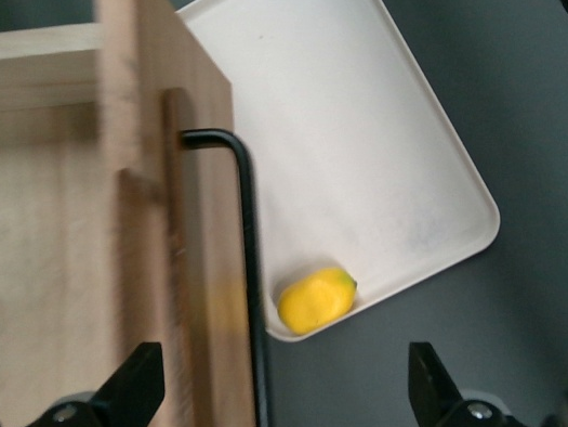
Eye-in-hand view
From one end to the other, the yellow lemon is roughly 81 millimeters.
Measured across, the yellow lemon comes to 47 millimeters.
